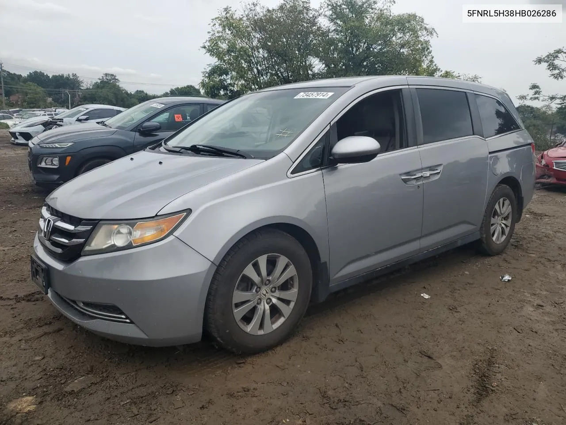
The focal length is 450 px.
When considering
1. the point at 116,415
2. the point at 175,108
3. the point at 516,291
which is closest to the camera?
the point at 116,415

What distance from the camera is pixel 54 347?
2801 mm

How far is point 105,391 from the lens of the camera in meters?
2.39

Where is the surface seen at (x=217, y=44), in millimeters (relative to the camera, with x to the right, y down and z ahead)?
(-4426, -11417, 30266)

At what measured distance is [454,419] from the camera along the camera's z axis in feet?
7.30

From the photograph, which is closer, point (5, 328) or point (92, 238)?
point (92, 238)

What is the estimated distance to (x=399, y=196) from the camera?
3.34 m

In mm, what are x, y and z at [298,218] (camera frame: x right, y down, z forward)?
(97, 34, 2760)

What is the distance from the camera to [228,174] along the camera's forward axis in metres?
2.65

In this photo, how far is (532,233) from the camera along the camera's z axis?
5.76 metres

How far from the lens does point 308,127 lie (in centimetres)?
301

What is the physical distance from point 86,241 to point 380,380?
1.81m

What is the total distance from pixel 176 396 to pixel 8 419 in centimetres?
79

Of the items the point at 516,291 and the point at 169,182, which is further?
the point at 516,291

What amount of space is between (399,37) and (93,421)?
30879 mm

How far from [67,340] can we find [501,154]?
407 centimetres

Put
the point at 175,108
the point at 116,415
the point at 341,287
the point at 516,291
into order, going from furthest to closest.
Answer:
the point at 175,108 > the point at 516,291 > the point at 341,287 > the point at 116,415

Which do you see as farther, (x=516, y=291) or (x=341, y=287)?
(x=516, y=291)

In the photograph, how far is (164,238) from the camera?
234cm

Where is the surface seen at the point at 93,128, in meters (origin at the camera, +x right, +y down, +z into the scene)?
(-2.93, -1.29, 6.89)

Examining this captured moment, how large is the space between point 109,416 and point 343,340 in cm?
148

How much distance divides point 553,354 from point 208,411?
2.20 meters

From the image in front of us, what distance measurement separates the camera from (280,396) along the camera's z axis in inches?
93.7
